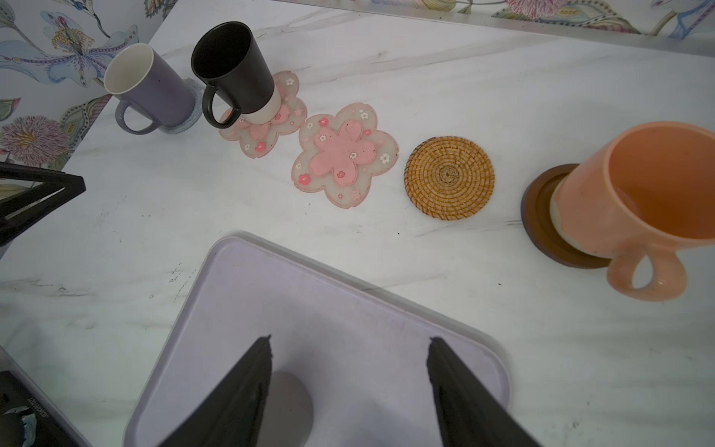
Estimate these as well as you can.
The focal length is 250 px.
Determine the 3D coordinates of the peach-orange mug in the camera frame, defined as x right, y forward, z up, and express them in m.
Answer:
0.277, 0.233, 0.031
